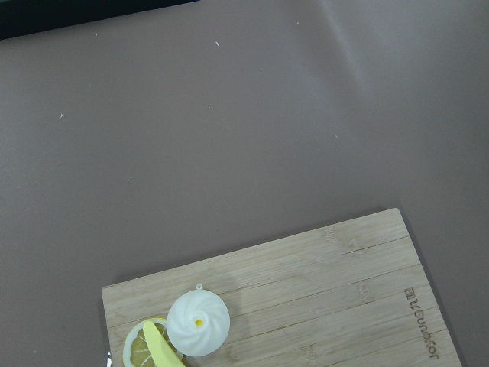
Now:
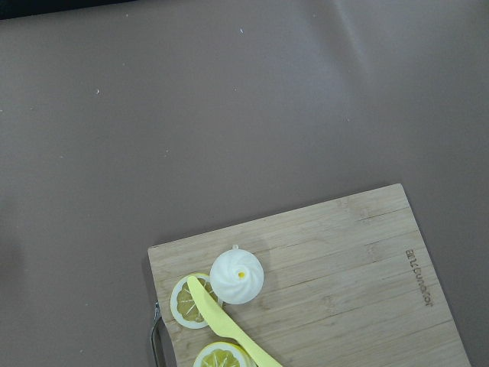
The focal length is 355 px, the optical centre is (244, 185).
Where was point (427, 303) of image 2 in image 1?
[432, 355]
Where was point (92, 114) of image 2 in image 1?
[53, 140]
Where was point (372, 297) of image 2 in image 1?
[363, 346]
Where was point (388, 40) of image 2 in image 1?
[383, 45]
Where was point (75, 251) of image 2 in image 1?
[26, 291]
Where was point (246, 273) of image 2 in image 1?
[205, 320]
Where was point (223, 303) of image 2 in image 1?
[183, 355]
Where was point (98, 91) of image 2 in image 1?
[61, 115]
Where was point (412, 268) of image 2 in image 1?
[413, 311]
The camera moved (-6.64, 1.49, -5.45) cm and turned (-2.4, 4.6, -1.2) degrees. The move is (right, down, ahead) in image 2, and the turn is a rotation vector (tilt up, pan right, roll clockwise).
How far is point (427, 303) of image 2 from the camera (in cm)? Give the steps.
In image 1: (432, 355)
Lens distortion: small
With the camera's turn undone = (432, 355) rotated by (2.4, -4.6, 1.2) degrees = (391, 335)
Shift in x = 391 - 427 = -36 px
Pixels from centre = 391 - 244 = 147 px
Depth = (focal length * move right - pixels from centre * move ahead) / shift = (355 * (-6.64) - 147 * (-5.45)) / (-36) = (-2357.2 - (-801.15)) / (-36) = -1556.05 / (-36) = 43.2 cm
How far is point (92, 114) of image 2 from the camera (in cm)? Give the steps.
In image 1: (53, 140)
Lens distortion: small
With the camera's turn undone = (53, 140) rotated by (2.4, -4.6, 1.2) degrees = (14, 118)
Shift in x = 14 - 92 = -78 px
Pixels from centre = 14 - 244 = -230 px
Depth = (focal length * move right - pixels from centre * move ahead) / shift = (355 * (-6.64) - (-230) * (-5.45)) / (-78) = (-2357.2 - 1253.5) / (-78) = -3610.7 / (-78) = 46.3 cm
